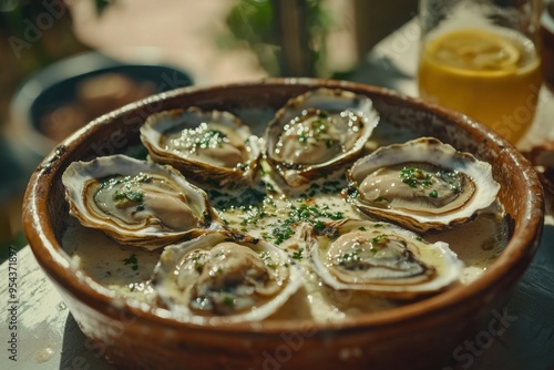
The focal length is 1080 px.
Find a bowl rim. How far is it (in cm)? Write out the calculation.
Location: (387, 317)
Edges: (28, 233), (542, 224)
Apparent span = sqrt((542 - 28)^2 + (233 - 224)^2) = 514 px
Physical span: about 25.8 cm
Depth = focal length * physical span / apparent span = 1080 * 25.8 / 514 = 54.2 cm
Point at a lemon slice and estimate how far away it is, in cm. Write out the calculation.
Location: (475, 51)
Edges: (429, 45), (519, 55)
Apparent span = sqrt((519 - 429)^2 + (55 - 45)^2) = 91 px
Physical span: about 6.1 cm
Depth = focal length * physical span / apparent span = 1080 * 6.1 / 91 = 72.4 cm
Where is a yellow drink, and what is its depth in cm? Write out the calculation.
Location: (483, 78)
Edges: (421, 50), (536, 101)
Apparent span = sqrt((536 - 421)^2 + (101 - 50)^2) = 126 px
Physical span: about 8.5 cm
Depth = focal length * physical span / apparent span = 1080 * 8.5 / 126 = 72.9 cm
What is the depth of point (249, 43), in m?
1.046
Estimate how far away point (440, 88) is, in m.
0.739
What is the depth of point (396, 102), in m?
0.686
